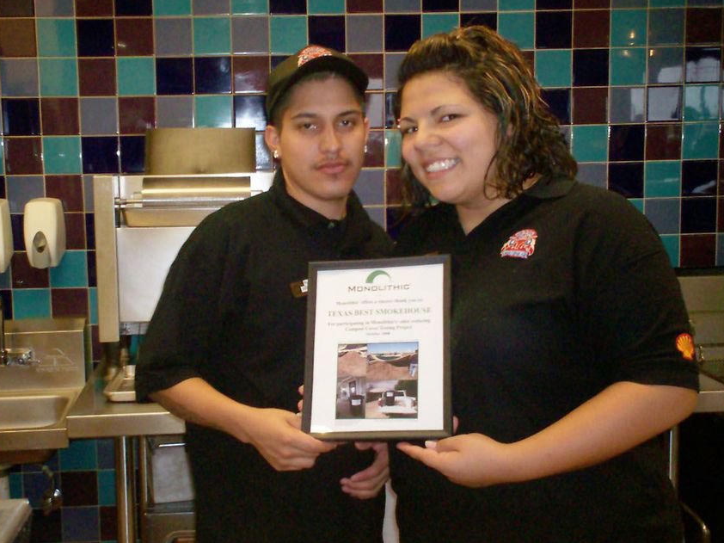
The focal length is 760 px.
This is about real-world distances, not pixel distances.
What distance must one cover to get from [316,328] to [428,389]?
222 millimetres

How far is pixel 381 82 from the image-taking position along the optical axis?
2767 millimetres

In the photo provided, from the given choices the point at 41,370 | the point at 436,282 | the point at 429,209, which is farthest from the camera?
the point at 41,370

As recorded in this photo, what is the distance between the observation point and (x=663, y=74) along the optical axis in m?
2.85

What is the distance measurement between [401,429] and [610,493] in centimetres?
35

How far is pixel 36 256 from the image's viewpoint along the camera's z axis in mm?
2483

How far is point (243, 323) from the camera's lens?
1501 mm

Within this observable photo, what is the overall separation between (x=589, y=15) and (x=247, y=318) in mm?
1963

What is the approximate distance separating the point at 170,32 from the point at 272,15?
37 cm

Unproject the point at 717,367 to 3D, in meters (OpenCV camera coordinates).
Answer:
(1.16, 0.31, 2.54)

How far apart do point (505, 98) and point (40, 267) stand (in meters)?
1.84

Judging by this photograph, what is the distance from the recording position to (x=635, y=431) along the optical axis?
1190 mm

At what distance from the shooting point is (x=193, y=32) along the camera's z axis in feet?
8.82

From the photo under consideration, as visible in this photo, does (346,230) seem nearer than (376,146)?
Yes

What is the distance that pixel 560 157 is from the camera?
4.39ft

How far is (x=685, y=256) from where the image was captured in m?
2.92

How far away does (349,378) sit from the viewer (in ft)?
4.13

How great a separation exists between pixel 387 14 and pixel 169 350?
1.74 metres

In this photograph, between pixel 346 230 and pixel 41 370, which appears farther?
pixel 41 370

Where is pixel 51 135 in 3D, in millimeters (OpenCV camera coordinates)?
(-1109, -485, 2665)

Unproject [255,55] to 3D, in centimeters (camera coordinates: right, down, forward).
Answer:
(-38, -77, 272)

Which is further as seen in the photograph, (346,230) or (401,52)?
(401,52)

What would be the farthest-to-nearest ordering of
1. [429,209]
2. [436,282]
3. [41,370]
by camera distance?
[41,370], [429,209], [436,282]
